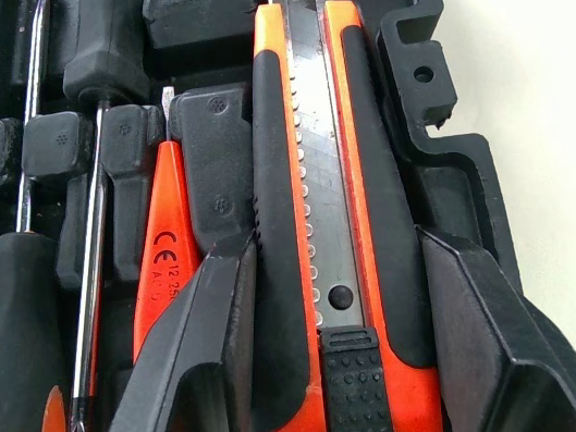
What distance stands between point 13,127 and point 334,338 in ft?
0.343

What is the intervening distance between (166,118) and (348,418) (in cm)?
8.7

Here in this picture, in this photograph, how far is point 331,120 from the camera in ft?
0.330

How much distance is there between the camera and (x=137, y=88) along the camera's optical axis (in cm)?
12.2

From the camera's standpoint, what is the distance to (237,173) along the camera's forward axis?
109 millimetres

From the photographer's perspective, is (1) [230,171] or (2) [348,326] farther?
(1) [230,171]

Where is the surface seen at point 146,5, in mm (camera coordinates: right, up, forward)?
(-41, 62, 126)

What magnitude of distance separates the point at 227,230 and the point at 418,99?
57 mm

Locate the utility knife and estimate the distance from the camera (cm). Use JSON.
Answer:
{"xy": [329, 263], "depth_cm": 9.1}

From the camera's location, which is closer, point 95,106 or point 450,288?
point 450,288

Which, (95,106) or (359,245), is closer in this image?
(359,245)

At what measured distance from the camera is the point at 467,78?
12.9cm

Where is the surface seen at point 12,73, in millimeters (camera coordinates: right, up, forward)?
(-84, 43, 131)

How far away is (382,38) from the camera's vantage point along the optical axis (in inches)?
4.26

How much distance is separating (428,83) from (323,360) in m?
0.072

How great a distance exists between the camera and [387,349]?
8.3 cm

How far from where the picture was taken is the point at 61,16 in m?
0.136

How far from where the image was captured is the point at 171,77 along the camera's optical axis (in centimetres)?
13.3
